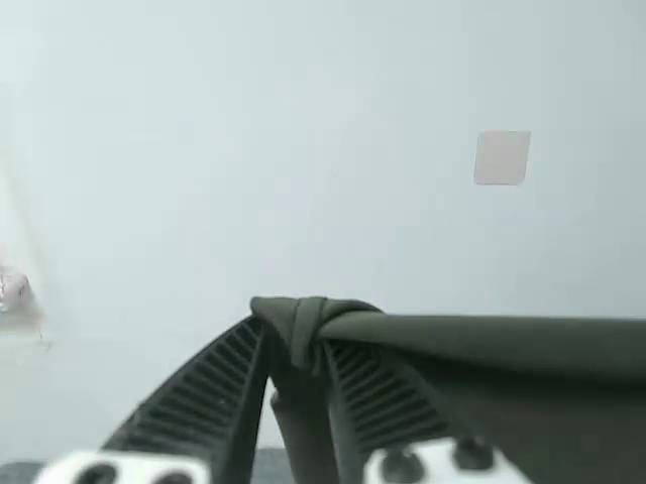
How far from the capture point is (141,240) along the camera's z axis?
54.4 centimetres

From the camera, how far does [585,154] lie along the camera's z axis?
501 millimetres

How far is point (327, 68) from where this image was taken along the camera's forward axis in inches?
19.10

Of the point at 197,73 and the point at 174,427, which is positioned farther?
the point at 197,73

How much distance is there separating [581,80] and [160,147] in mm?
459

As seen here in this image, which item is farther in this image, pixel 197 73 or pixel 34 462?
pixel 34 462

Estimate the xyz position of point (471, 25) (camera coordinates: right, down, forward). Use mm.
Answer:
(156, -224, 472)

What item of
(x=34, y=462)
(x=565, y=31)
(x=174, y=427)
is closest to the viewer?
(x=174, y=427)

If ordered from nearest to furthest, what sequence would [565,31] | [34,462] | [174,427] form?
[174,427]
[565,31]
[34,462]

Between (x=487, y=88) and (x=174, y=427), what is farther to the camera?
(x=487, y=88)

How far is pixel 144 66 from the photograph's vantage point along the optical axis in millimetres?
490

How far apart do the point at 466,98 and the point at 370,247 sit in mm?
195

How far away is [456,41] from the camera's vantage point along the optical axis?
1.566ft

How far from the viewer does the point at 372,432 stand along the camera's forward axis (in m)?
0.087

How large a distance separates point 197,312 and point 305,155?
23.6cm

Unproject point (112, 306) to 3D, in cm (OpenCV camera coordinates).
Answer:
(-26.0, 7.9, 56.9)

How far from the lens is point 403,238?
0.536m

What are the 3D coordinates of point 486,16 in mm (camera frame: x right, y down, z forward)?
(169, -232, 469)

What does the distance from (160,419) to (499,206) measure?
19.64 inches

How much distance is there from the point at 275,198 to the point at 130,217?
0.172 metres

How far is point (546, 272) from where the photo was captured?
54.0 centimetres

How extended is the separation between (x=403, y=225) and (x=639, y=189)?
0.263 m

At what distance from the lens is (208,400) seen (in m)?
0.093
